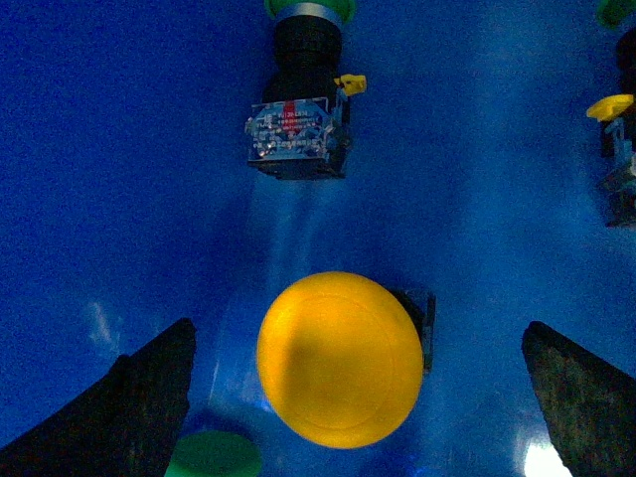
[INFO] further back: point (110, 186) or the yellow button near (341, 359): point (110, 186)
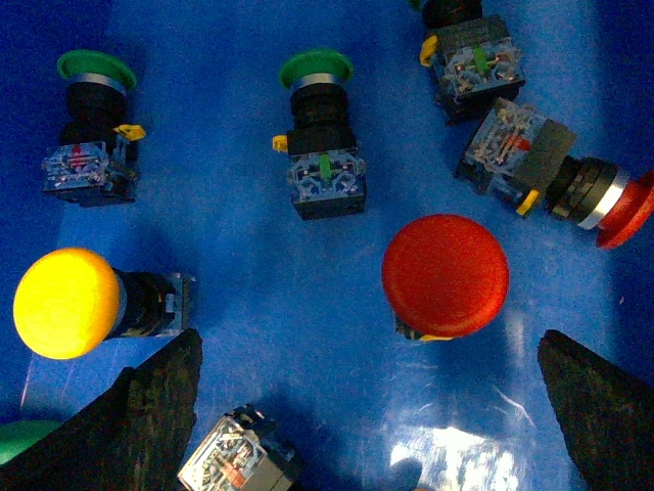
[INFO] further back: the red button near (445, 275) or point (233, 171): point (233, 171)
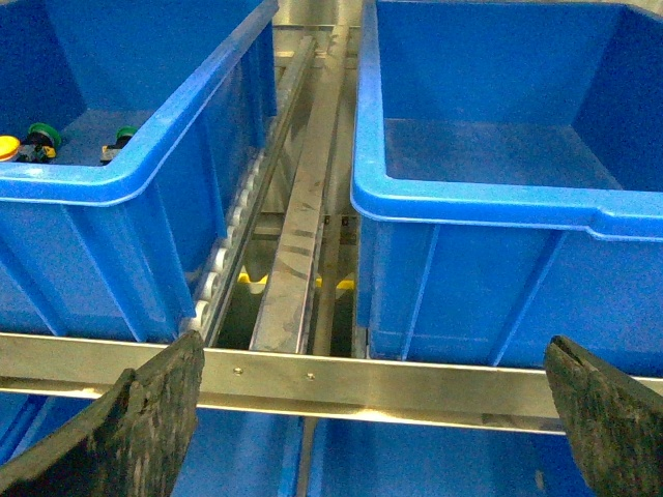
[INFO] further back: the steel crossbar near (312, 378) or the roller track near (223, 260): roller track
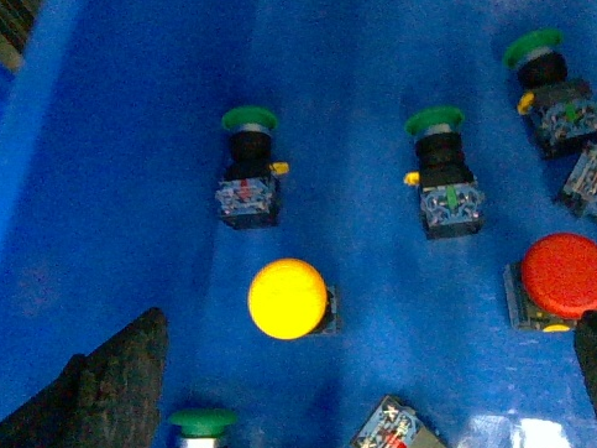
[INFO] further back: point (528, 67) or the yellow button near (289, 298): point (528, 67)
